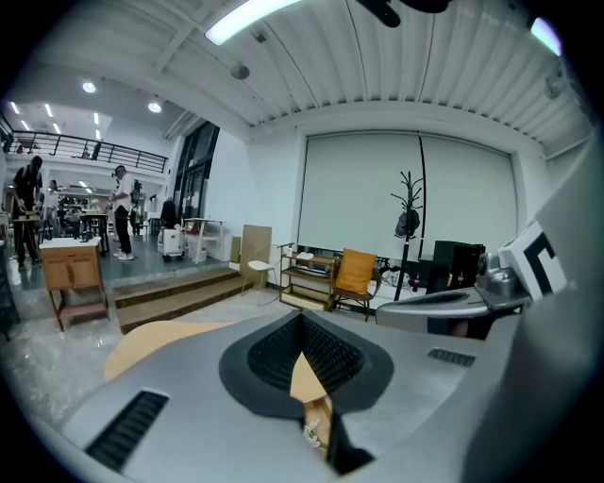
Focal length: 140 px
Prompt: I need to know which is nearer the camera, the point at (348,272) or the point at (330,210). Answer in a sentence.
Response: Of the point at (348,272) and the point at (330,210), the lower depth value goes to the point at (348,272).

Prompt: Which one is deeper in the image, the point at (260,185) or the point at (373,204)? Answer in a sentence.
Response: Of the point at (373,204) and the point at (260,185), the one with the larger depth is the point at (260,185).

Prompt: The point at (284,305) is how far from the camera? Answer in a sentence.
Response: The z-distance from the camera to the point at (284,305) is 1.77 metres.

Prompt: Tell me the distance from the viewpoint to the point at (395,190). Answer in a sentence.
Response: The range from the camera to the point at (395,190) is 1.63 metres.

